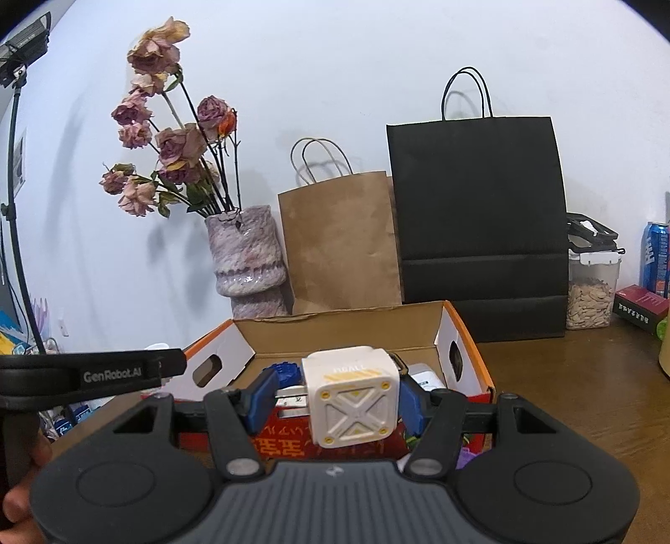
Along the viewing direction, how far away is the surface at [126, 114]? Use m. Seen from the camera, the surface at [126, 114] lies at a depth of 0.342 metres.
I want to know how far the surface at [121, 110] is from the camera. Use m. The camera sees the surface at [121, 110] at a depth of 0.334 metres.
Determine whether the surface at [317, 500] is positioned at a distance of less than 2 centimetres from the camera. nope
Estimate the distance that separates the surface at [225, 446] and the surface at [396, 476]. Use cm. The distance separating the surface at [225, 446] and the surface at [396, 476] is roughly 3.8 centimetres.
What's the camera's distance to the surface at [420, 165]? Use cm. The camera sees the surface at [420, 165] at a depth of 39.8 centimetres.
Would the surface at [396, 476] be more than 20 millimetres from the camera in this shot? yep
